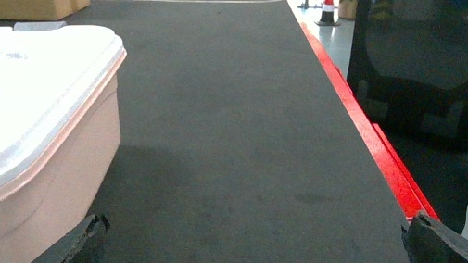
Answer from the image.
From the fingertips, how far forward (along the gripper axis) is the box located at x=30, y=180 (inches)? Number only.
4.7
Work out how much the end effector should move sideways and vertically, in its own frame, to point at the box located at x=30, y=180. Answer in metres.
left 0.136, down 0.073
